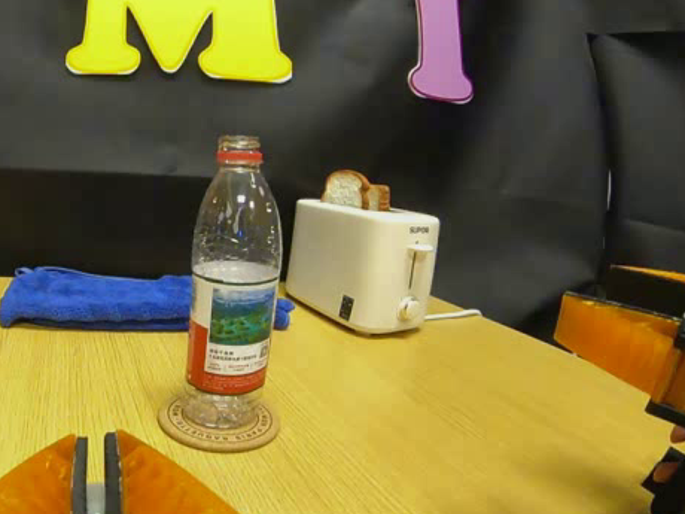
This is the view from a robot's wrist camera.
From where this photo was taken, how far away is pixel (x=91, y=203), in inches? ~23.3 inches
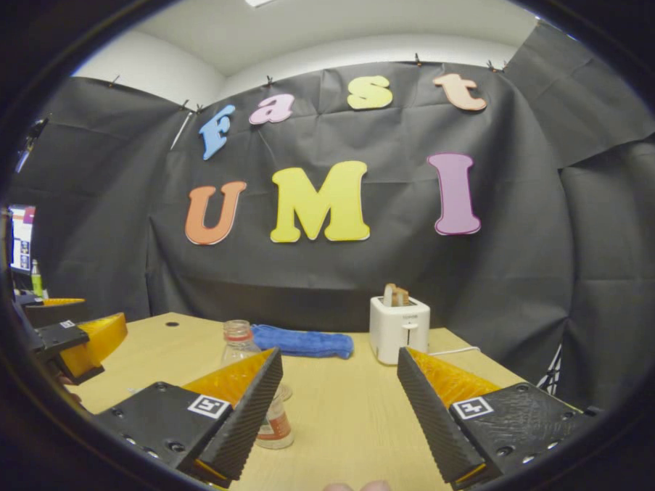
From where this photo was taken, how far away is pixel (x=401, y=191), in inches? ~26.7 inches
